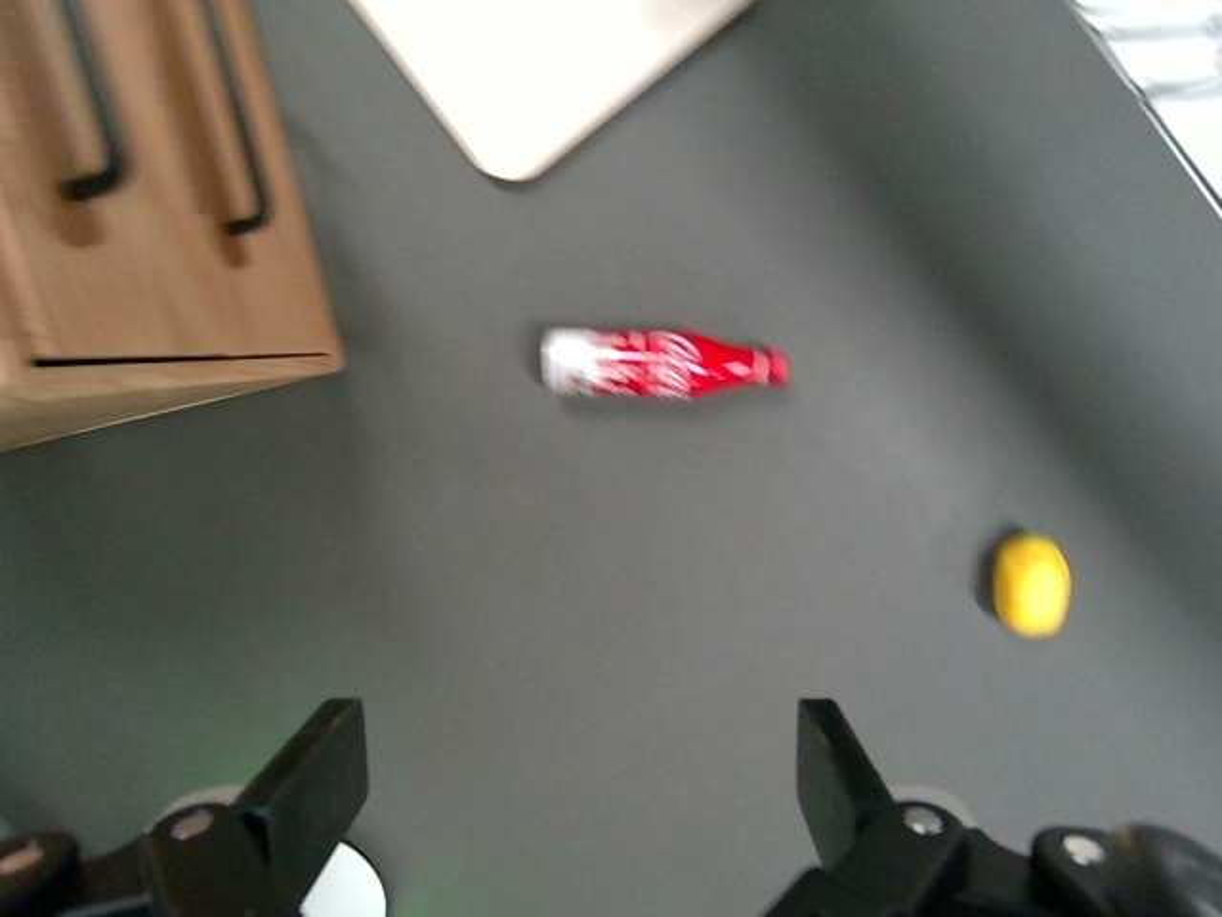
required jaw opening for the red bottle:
5 cm
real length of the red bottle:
20 cm
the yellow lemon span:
9 cm
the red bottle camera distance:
58 cm
